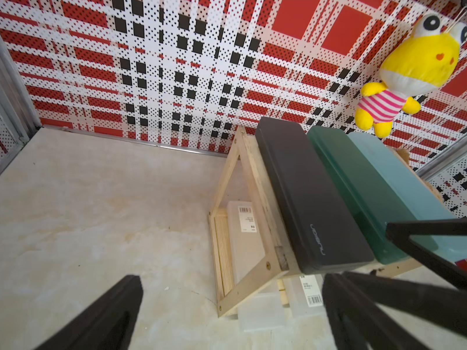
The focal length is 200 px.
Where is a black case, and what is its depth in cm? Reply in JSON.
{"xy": [328, 242], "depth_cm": 17.8}
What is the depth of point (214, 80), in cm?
45.2
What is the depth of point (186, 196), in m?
0.450
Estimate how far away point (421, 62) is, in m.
0.354
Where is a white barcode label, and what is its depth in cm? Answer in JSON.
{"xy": [244, 210], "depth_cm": 41.0}
